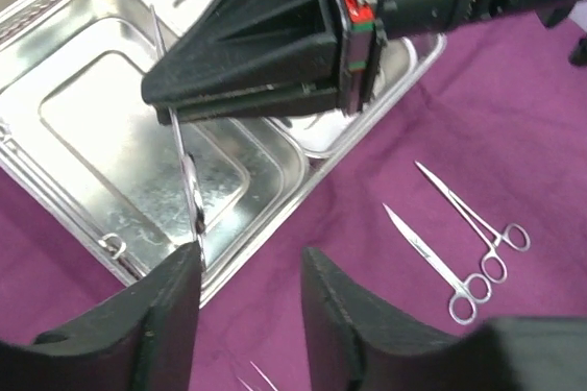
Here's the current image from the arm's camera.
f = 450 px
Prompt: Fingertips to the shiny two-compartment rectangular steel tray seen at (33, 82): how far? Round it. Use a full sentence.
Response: The Euclidean distance from the gripper fingertips to the shiny two-compartment rectangular steel tray seen at (33, 82) is 12 in.

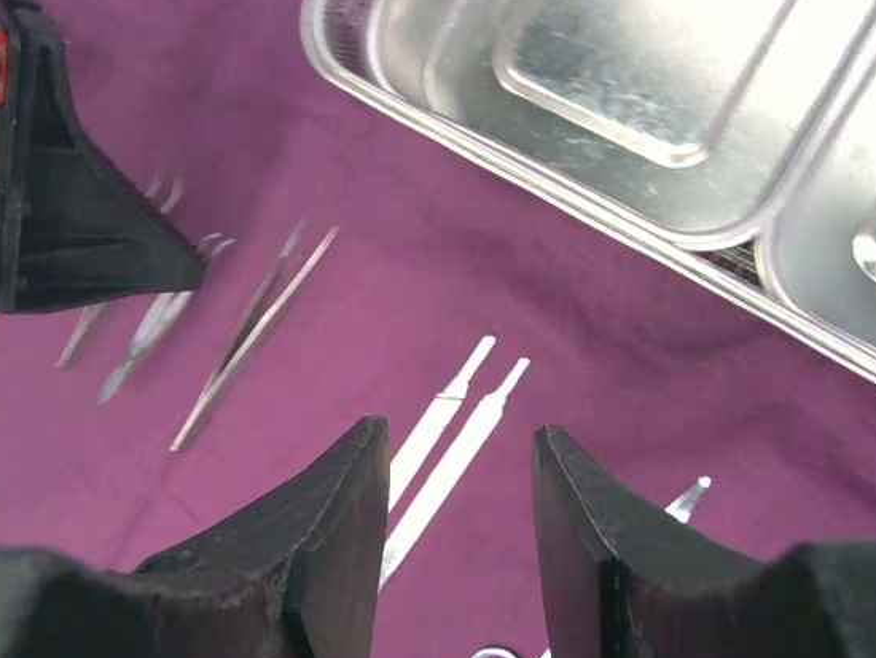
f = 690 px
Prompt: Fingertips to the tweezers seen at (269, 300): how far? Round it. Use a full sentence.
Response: The Euclidean distance from the gripper fingertips to the tweezers seen at (269, 300) is 8 in.

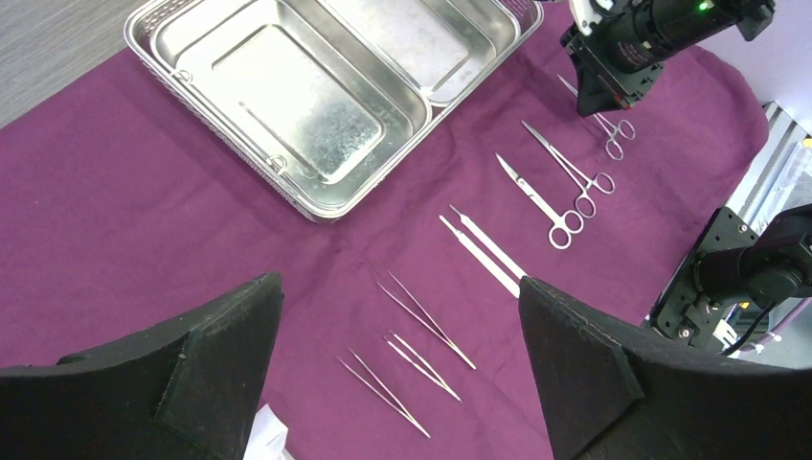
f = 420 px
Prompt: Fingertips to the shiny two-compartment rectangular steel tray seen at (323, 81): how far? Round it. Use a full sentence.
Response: The Euclidean distance from the gripper fingertips to the shiny two-compartment rectangular steel tray seen at (323, 81) is 14 in.

